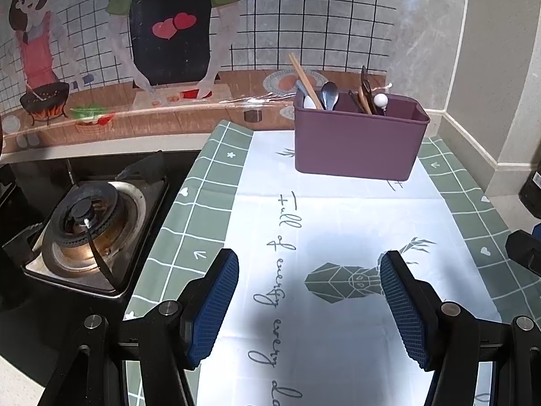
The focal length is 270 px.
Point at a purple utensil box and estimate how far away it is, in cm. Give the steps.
Position in the image: (343, 140)
Endpoints: (295, 133), (422, 138)
Span in pixels = sqrt((422 - 295)^2 + (138 - 133)^2) = 127 px
Physical span ≈ 18.0 cm
Distance = focal length * physical span / span in pixels = 270 * 18.0 / 127 = 38.3 cm
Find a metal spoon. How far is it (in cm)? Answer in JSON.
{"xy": [328, 93], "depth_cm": 39.4}
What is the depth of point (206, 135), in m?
0.49
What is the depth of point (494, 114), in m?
0.36
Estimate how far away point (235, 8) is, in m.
0.38
